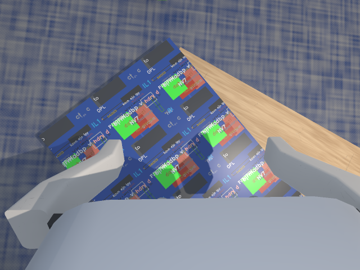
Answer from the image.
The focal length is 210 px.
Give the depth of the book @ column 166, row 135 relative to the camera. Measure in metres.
0.214

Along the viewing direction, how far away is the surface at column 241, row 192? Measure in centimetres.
21.7

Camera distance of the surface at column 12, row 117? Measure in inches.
8.5

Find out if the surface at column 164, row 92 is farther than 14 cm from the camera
yes

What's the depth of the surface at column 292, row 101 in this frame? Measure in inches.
9.9

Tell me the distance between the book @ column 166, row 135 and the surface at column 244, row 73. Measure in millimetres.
119

